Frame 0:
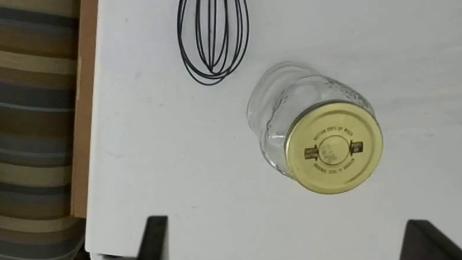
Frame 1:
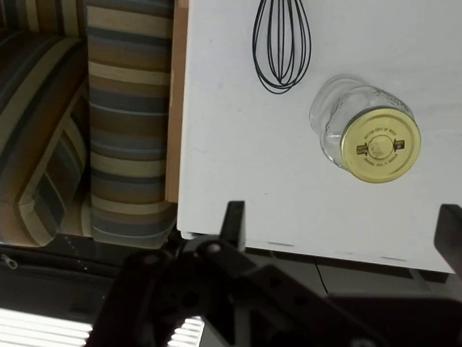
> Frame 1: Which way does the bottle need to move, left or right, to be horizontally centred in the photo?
Left.
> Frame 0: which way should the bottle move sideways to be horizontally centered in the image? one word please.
Left.
